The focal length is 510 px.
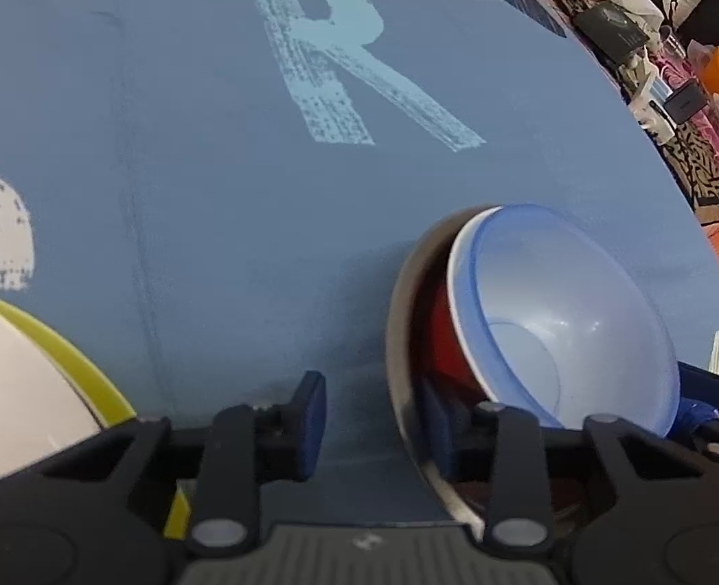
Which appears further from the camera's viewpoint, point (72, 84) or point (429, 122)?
point (429, 122)

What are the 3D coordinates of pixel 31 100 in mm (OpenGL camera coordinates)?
(-152, 86, -189)

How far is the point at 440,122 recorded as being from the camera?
0.954 ft

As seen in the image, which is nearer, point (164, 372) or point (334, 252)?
point (164, 372)

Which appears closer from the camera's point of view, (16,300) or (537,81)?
(16,300)

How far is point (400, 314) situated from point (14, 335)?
0.366 feet

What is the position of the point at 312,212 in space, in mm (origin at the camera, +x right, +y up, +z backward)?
(-20, 35, -222)

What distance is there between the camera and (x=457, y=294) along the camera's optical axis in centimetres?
14.8

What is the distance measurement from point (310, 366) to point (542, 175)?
207mm

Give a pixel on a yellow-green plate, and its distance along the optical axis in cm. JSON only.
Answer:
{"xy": [82, 373], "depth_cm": 13.3}

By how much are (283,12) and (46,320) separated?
236mm

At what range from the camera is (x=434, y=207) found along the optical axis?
0.254 meters

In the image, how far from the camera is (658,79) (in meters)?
0.700

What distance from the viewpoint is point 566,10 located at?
72.3 cm

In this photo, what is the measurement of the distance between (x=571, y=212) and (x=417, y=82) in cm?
12.8

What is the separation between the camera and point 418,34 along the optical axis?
0.333 metres

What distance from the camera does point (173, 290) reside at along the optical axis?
0.181 metres

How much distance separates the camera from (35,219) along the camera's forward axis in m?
0.169
